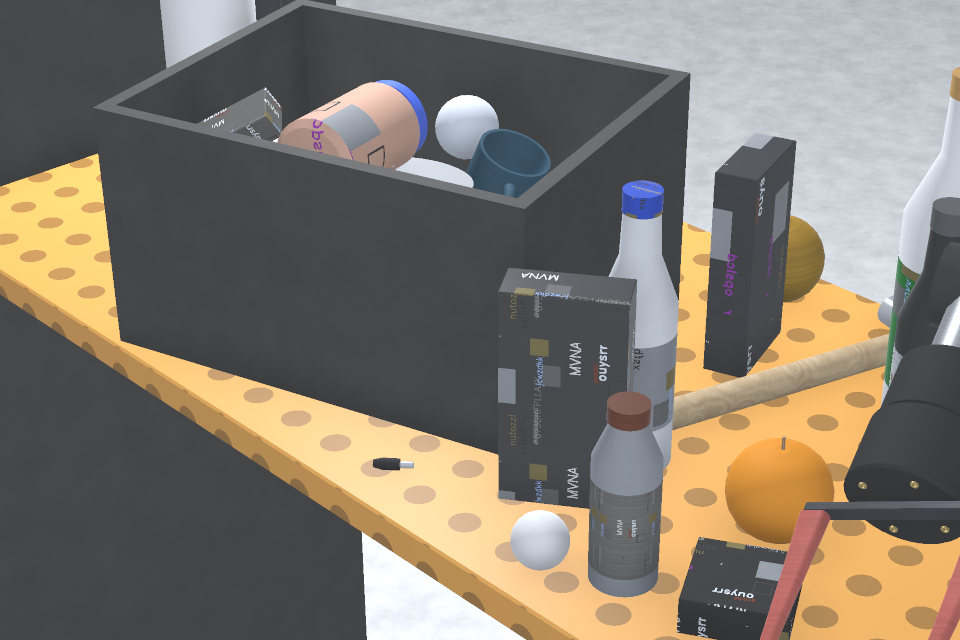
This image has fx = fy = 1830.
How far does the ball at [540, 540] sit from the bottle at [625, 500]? 8 cm
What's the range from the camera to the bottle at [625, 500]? 124 cm
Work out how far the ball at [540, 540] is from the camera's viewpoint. 129 cm
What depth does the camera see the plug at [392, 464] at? 142 cm
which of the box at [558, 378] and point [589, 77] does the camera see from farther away point [589, 77]
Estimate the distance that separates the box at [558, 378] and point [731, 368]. 26 cm
